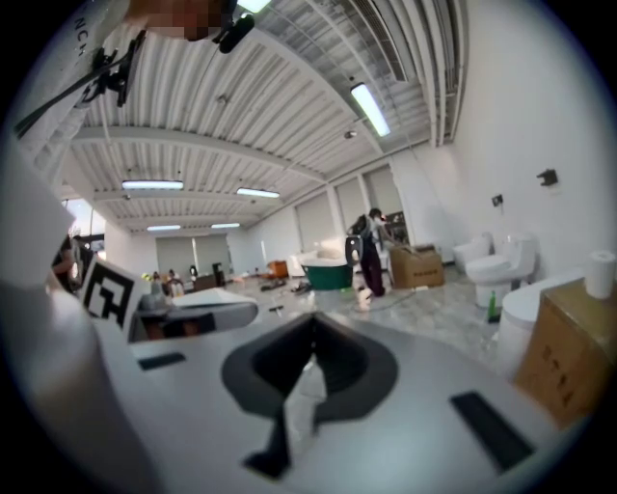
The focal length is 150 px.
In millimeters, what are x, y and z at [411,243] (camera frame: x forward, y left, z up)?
(2885, -2198, -28)

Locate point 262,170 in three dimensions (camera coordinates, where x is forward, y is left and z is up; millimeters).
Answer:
(3082, 1174, 1685)

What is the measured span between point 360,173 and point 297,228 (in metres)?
2.71

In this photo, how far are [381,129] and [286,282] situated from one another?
4.39 meters

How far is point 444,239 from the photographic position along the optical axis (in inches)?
94.27

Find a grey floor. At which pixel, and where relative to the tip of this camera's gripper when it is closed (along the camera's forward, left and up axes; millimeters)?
(434, 299), offset (1318, -1519, -661)

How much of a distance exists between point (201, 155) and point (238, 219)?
367.9 centimetres

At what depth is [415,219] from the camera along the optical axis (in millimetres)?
2794

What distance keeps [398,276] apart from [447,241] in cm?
154.7

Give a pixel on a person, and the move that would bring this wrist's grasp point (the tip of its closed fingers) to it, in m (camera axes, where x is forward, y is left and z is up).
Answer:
(370,252), offset (1.889, -0.836, -0.090)

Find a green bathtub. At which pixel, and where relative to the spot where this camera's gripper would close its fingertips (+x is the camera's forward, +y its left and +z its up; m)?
(330,276), offset (2.701, -0.348, -0.621)

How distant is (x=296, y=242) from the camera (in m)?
5.05

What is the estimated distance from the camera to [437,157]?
223.9cm

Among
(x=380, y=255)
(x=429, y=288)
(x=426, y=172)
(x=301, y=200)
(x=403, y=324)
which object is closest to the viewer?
(x=403, y=324)

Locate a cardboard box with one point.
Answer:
(569,353)

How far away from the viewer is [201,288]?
2746 millimetres

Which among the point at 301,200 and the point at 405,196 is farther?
the point at 301,200

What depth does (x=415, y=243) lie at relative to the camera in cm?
284.0

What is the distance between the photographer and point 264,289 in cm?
386.5

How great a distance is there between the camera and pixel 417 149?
2.47m

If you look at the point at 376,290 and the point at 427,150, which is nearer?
the point at 376,290
